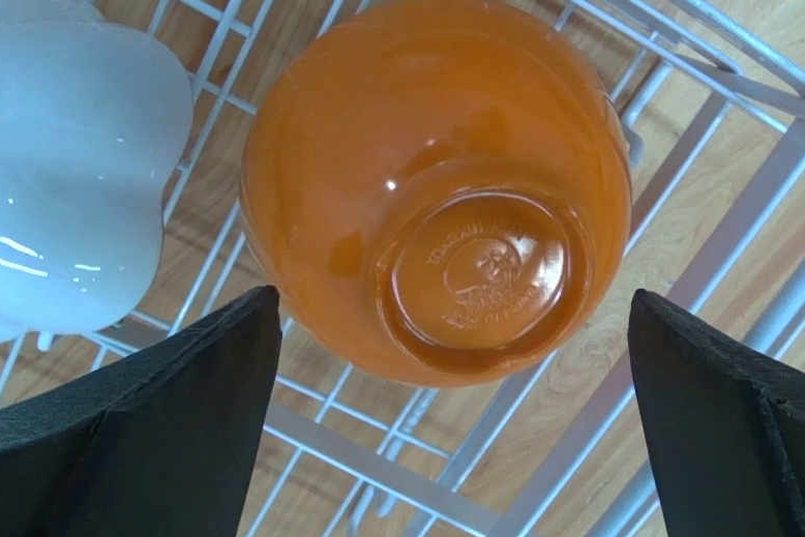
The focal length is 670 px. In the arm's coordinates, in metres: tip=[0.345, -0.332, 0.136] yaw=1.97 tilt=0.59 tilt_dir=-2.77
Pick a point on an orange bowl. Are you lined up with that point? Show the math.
Orange bowl: at (436, 187)
Where the gripper would land: (453, 286)
Error right in the picture ≈ -0.004 m
Error up in the picture ≈ 0.024 m
Picture right, in the arm's axes = (cos(yaw), sin(yaw)) = (cos(1.97), sin(1.97)) = (-0.389, 0.921)
Picture up, in the arm's axes = (-sin(yaw), cos(yaw)) = (-0.921, -0.389)
Move = error right × picture right + error up × picture up = -0.004 × (-0.389, 0.921) + 0.024 × (-0.921, -0.389) = (-0.021, -0.013) m
Target = tip + move = (0.345, -0.332) + (-0.021, -0.013) = (0.324, -0.345) m
Length of the move = √((-0.021)² + (-0.013)²) = 0.025 m
Lined up (within 0.02 m)? 0.025 ≥ 0.02, so no
